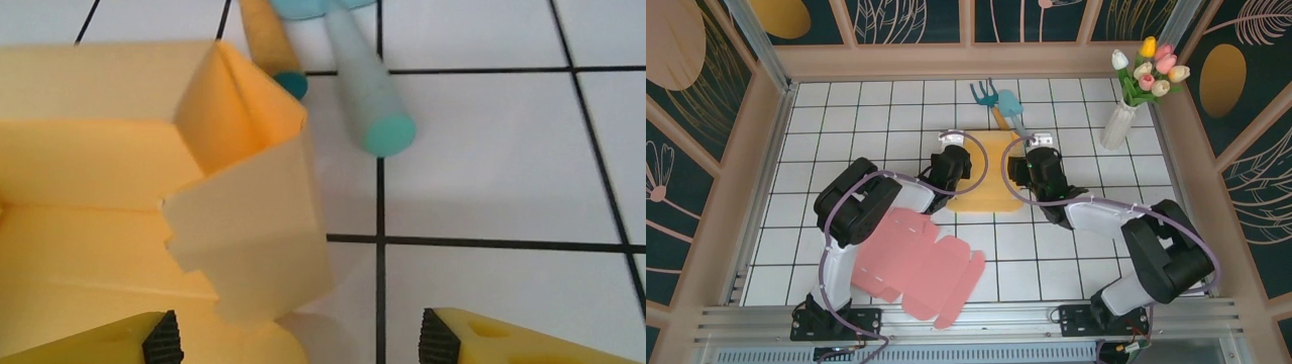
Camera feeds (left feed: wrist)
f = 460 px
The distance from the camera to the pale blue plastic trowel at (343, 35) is 243 mm.
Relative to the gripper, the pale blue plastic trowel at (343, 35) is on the right.
